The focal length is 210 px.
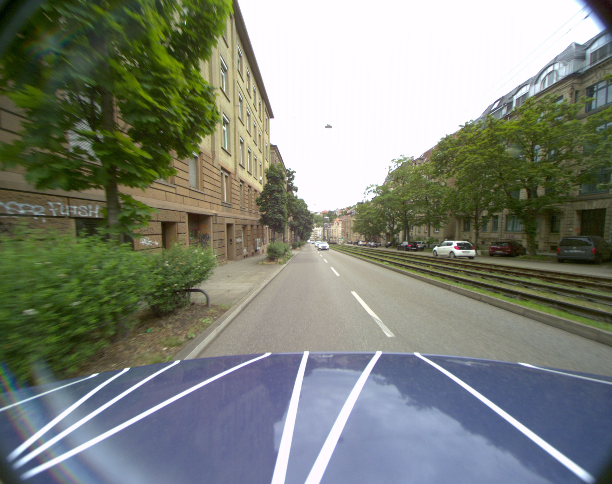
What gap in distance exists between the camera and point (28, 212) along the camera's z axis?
395 centimetres

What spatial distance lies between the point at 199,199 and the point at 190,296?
7881 millimetres

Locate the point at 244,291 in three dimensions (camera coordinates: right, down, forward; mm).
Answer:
(-1946, 1430, 6606)

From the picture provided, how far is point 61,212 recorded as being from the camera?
4.46m

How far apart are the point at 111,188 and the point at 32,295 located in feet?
4.32

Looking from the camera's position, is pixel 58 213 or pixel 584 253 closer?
pixel 58 213

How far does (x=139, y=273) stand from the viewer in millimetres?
2467

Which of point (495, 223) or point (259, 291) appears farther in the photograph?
point (495, 223)

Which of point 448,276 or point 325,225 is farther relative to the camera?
point 325,225

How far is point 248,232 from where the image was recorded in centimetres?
1799

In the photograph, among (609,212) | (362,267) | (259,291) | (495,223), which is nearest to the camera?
(259,291)

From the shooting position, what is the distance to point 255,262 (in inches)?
609

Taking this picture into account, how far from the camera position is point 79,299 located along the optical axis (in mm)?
1792

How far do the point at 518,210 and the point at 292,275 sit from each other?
1888 centimetres

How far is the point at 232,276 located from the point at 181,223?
2.95 metres

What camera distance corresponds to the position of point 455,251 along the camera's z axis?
16624 mm

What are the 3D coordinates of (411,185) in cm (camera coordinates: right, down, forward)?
(1517, -852, 3122)

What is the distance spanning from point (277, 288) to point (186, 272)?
4.42 metres

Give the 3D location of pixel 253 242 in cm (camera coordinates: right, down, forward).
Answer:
(-502, -22, 1998)

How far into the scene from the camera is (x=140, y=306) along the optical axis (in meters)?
2.25

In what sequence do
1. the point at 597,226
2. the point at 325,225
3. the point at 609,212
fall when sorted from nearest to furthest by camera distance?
the point at 609,212
the point at 597,226
the point at 325,225

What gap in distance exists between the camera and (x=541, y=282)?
23.6ft

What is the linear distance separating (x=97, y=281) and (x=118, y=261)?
49 centimetres
